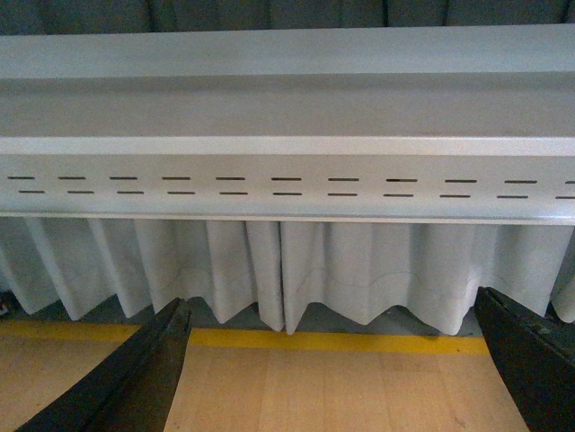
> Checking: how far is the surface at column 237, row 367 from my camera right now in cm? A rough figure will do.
76 centimetres
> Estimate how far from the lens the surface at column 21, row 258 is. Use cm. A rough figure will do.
81 centimetres
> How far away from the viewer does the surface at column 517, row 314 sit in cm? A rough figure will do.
8 centimetres
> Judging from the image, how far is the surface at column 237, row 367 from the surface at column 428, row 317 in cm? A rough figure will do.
41 centimetres
